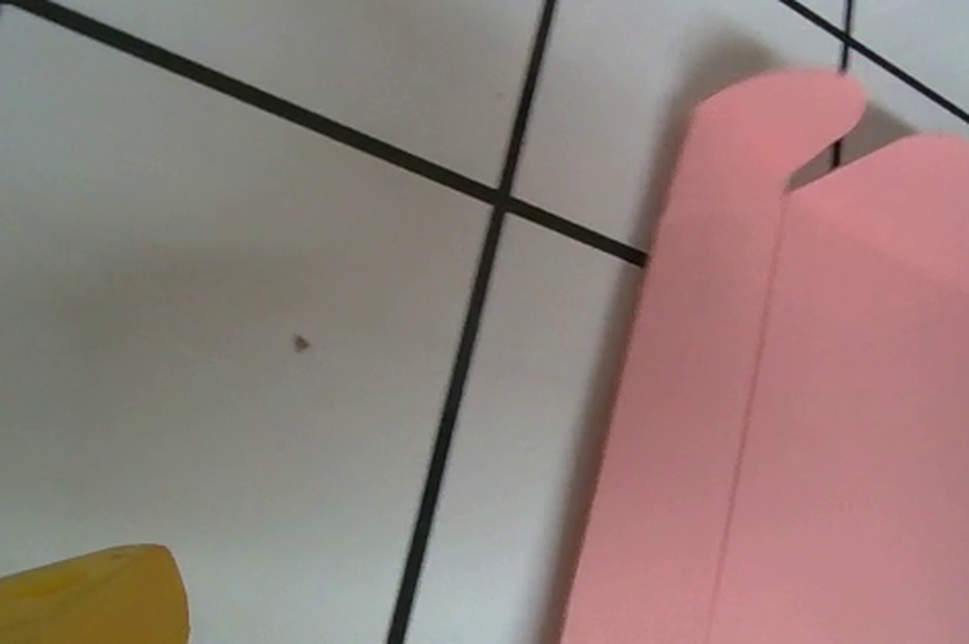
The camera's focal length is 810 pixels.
Question: If the gripper moves 30 centimetres in the direction it points, is it still short of the box at (885,454), or not? True or false?
Answer: false

Question: Which way is the box at (885,454) from the fingertips, left or right, and how far?
Answer: Just about 8.6 centimetres right.

